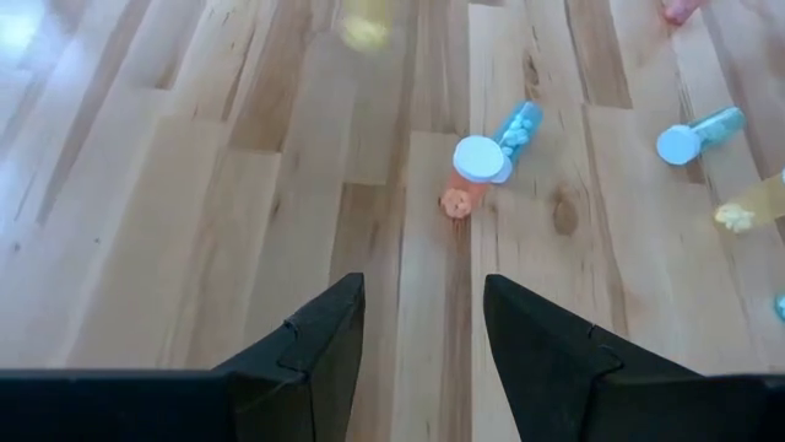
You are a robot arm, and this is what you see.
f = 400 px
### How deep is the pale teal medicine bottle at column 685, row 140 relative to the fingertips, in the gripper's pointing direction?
18.6 centimeters

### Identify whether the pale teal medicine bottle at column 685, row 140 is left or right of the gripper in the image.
right

